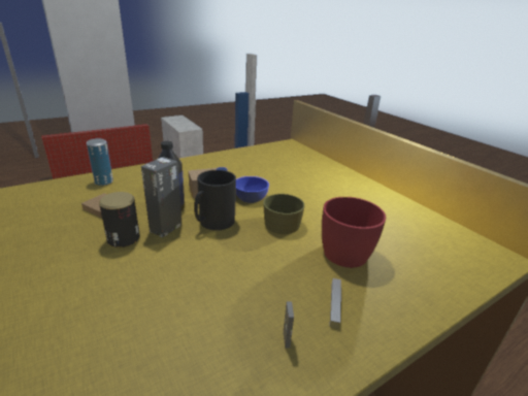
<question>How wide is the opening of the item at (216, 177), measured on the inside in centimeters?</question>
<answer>8.7cm</answer>
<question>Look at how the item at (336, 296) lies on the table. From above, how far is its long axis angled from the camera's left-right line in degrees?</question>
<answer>78 deg</answer>
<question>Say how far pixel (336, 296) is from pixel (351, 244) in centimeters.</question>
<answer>11.5cm</answer>
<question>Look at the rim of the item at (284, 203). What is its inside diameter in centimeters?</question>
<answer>10.0cm</answer>
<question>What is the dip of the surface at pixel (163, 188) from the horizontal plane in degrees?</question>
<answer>90 deg</answer>
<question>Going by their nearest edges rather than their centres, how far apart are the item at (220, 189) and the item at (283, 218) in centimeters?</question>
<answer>7.1cm</answer>
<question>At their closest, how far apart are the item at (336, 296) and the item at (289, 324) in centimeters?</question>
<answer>7.7cm</answer>
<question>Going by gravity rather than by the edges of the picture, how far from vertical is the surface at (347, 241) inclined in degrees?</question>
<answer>4 deg</answer>
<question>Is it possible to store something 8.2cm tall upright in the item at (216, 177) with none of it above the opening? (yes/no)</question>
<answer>Yes</answer>
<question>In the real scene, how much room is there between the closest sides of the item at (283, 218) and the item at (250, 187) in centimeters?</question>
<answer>6.1cm</answer>
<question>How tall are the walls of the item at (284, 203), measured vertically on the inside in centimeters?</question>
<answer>6.1cm</answer>
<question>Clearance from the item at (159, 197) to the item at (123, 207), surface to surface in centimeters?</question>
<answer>2.4cm</answer>
